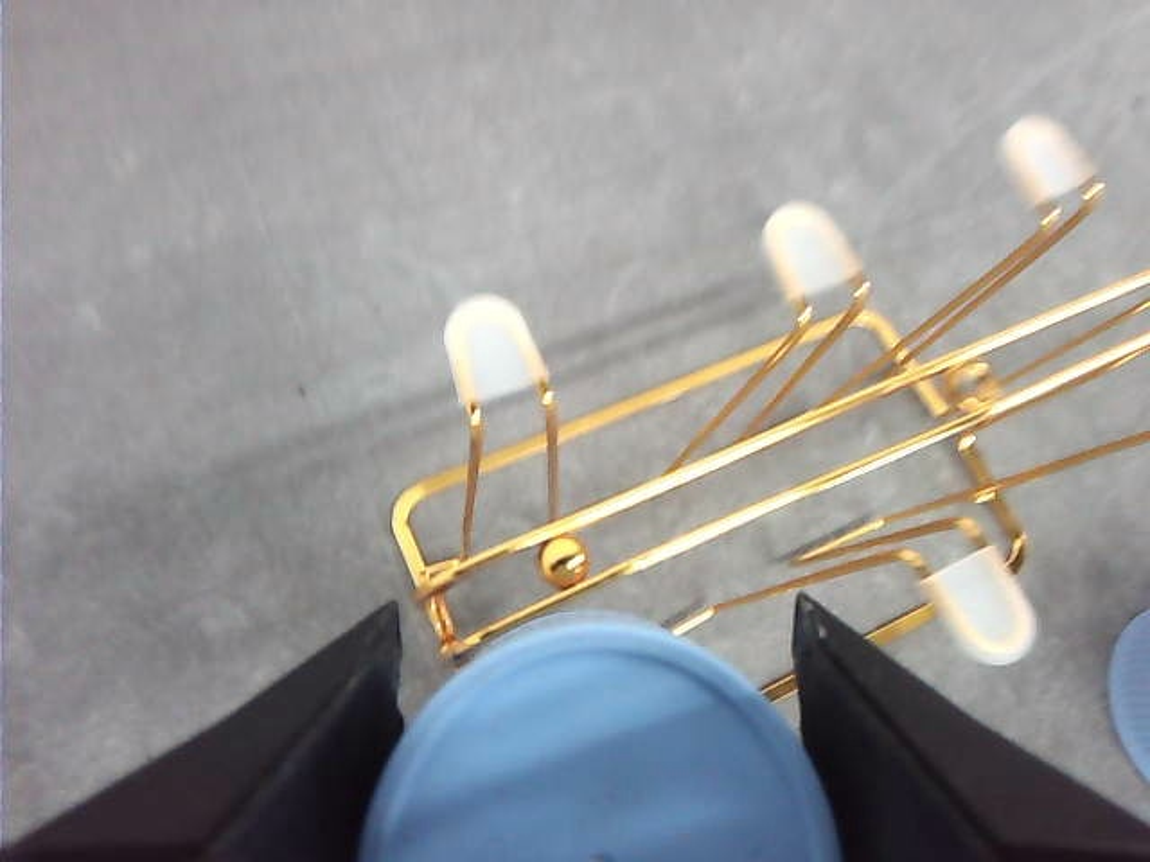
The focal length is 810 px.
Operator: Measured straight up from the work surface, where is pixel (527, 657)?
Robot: 22.1 centimeters
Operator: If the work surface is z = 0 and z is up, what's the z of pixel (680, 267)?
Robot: 0.0 centimeters
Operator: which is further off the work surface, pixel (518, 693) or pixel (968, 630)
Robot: Pixel (518, 693)
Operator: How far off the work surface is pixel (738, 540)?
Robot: 0.0 centimeters
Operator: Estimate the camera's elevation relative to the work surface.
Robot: 31.8 centimeters
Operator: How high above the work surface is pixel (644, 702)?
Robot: 22.2 centimeters
